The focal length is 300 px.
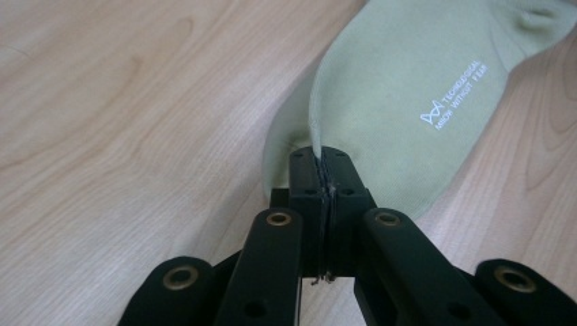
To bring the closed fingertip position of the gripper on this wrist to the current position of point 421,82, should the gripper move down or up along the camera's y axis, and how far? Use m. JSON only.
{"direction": "up", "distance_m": 0.040}

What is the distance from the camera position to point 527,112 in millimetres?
178

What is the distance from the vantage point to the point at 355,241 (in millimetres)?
79

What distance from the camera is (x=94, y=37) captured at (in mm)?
183

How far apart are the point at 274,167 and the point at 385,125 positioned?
53 mm

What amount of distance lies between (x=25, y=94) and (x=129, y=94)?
5.8 centimetres

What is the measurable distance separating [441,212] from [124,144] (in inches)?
6.72

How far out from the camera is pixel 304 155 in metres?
0.098

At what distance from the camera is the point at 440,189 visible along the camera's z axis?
0.104 metres

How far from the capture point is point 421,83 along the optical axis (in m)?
0.119

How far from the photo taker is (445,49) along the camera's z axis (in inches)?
4.99

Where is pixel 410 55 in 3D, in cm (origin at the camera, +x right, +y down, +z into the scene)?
(5.1, -4.6, 12.4)

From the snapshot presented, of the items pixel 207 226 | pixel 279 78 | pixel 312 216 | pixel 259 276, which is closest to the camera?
pixel 259 276

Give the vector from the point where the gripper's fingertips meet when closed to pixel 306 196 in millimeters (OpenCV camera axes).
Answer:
(-5, 1, -36)

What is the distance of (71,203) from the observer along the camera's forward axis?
14.4cm

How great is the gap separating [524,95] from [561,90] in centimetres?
2.6

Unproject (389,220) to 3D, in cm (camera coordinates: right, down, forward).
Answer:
(2.5, 1.4, 7.3)

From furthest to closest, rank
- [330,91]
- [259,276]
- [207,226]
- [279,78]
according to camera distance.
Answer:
1. [279,78]
2. [207,226]
3. [330,91]
4. [259,276]

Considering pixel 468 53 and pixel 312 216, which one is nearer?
pixel 312 216

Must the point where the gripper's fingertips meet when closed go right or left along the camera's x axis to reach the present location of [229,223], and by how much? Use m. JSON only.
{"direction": "left", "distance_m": 0.039}

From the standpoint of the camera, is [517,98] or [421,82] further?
[517,98]

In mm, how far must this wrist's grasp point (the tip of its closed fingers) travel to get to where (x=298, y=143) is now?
23

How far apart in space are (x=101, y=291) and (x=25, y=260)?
0.039m

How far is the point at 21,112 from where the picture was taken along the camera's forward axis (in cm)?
16.2

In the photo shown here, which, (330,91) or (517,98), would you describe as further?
(517,98)

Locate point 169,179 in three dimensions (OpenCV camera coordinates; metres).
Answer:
(-0.061, 0.009, 0.151)

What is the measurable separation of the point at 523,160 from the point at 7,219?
0.884 ft
